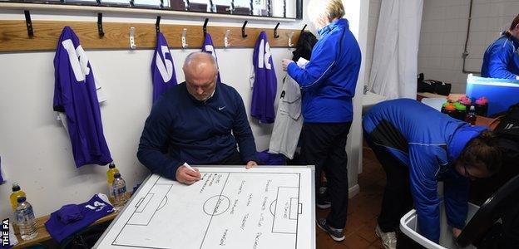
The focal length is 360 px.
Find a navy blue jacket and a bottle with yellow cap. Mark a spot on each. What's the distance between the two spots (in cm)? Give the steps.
Navy blue jacket: pixel (426, 157), depth ≈ 172.1 cm
Bottle with yellow cap: pixel (111, 177), depth ≈ 204.9 cm
Offset across the image ≈ 166.8 cm
Depth offset = 204.9 - 172.1 = 32.8 cm
Distance = √(offset across the image² + depth offset²) = √(166.8² + 32.8²) = 170.0 cm
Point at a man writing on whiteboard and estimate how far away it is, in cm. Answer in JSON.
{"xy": [197, 125], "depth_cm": 186.7}
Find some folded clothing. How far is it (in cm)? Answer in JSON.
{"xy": [77, 225], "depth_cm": 178.5}
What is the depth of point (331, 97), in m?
2.20
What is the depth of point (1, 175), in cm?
171.6
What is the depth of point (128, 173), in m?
2.16
